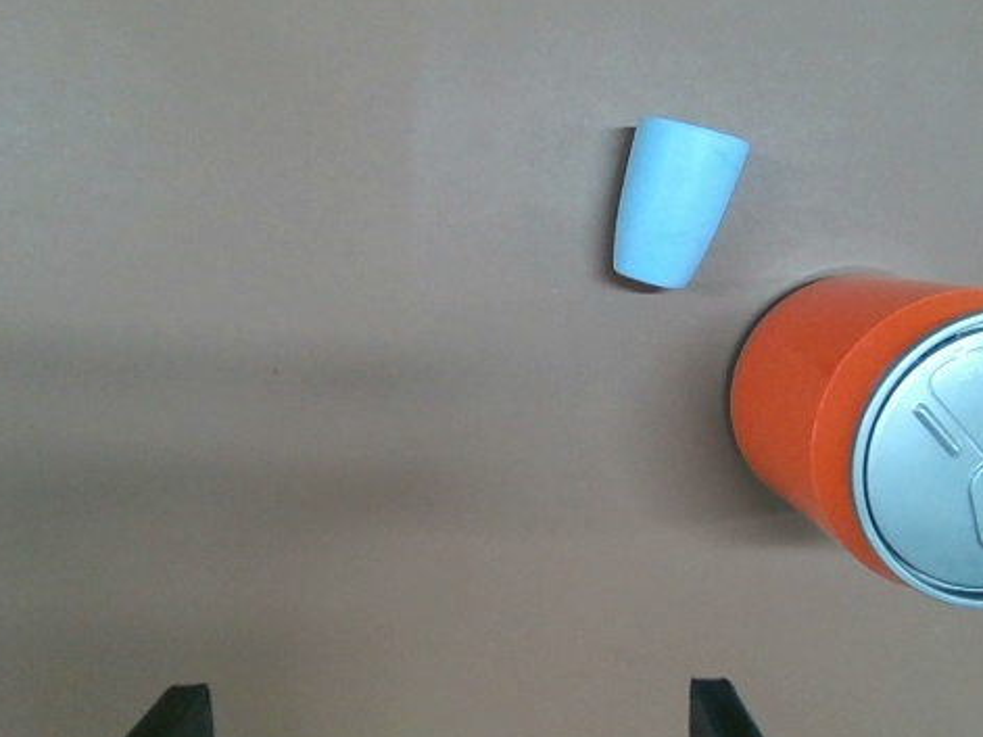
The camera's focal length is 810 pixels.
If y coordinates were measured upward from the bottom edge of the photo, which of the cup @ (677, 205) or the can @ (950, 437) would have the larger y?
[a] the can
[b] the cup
[b] the cup
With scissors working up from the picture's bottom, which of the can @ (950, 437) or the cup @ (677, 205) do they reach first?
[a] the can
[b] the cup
[a] the can
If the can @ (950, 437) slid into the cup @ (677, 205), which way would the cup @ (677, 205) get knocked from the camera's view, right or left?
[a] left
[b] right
[a] left
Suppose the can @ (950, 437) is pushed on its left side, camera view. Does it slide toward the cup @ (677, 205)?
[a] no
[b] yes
[a] no
